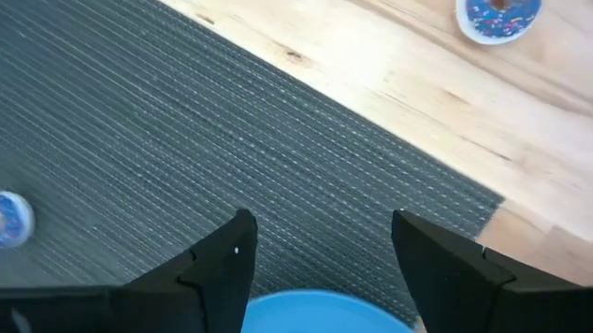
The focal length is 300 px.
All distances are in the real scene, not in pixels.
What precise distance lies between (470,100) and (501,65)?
0.03m

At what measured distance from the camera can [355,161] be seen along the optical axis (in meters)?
0.23

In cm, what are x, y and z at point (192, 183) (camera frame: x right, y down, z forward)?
(-8.5, 1.4, 24.8)

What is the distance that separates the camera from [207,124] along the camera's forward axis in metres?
0.24

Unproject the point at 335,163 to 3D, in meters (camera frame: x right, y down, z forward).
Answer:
(0.029, -0.002, 0.229)

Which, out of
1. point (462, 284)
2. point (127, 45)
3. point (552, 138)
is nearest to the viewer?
point (462, 284)

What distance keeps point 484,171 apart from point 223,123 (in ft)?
0.65

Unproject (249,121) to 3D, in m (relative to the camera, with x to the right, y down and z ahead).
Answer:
(-0.037, -0.035, 0.238)

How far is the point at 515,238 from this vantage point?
211 millimetres

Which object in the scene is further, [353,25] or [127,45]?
[127,45]

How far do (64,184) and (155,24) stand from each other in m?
0.16

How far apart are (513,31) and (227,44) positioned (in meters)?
0.20

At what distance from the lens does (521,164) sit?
0.685 ft

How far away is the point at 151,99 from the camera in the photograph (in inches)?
9.86

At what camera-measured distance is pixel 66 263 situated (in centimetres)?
27.1

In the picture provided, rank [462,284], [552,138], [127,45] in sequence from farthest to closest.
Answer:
1. [127,45]
2. [552,138]
3. [462,284]

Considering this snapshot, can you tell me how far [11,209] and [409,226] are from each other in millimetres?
330

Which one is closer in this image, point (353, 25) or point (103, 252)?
point (353, 25)

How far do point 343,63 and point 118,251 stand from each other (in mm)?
245

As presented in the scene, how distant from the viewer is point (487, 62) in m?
0.21

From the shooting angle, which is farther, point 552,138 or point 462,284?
point 552,138

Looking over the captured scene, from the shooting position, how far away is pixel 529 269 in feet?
0.21

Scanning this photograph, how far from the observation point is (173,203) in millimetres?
251
